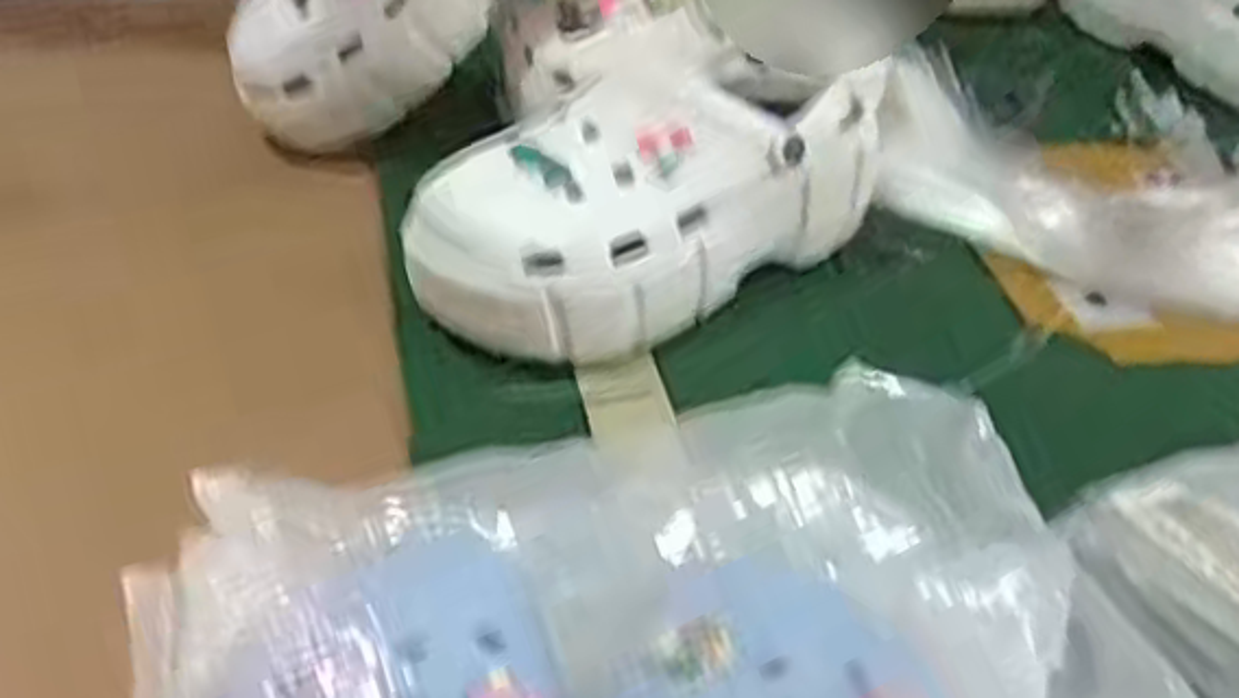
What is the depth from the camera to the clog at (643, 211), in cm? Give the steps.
Opposite edges: (416, 302), (889, 66)
Actual size parallel to the image plane ≈ 25.9 cm
Size in pixels = sqrt((889 - 416)^2 + (302 - 66)^2) = 529 px
Focal length ≈ 1320 px
Depth = focal length * actual size / size in pixels = 1320 * 25.9 / 529 = 64.6 cm
